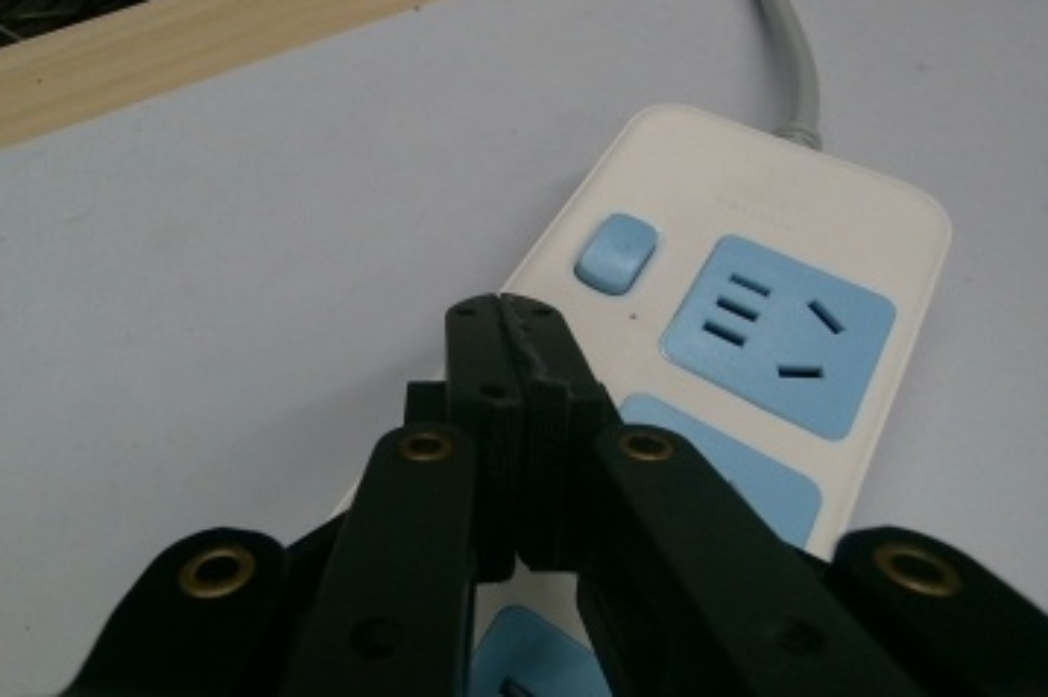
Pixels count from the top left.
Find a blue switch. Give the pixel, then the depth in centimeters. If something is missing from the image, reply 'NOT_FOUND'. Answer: (x=619, y=253), 12.4 centimeters
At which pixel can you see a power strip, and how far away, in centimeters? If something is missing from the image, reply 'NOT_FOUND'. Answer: (x=771, y=226), 12.7 centimeters
